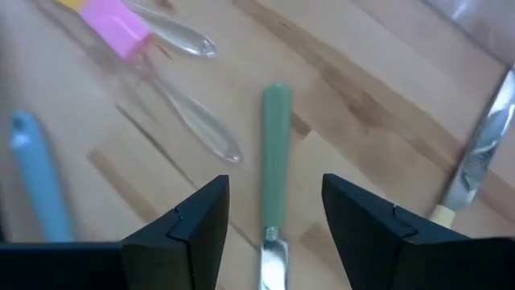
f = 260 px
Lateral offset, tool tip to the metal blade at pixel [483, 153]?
right: 13.5 cm
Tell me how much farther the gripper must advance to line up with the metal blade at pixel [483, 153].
approximately 5.8 cm
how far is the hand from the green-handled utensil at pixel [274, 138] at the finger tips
approximately 7.5 cm
